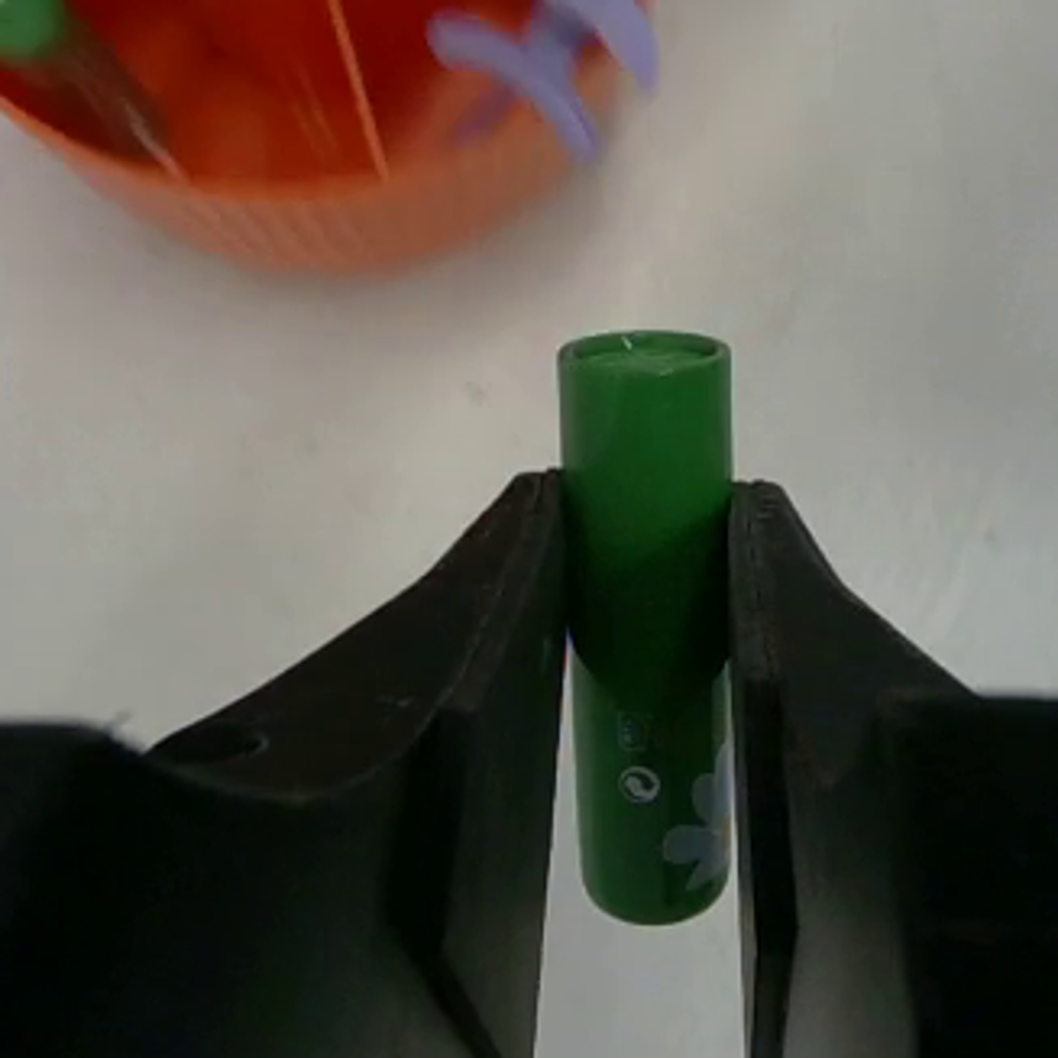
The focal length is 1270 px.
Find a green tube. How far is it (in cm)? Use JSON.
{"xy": [639, 396], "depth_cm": 12.8}
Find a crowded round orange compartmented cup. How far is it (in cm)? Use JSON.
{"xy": [266, 14], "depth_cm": 24.5}
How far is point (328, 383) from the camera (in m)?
0.311
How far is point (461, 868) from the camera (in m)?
0.087
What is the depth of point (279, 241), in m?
0.252
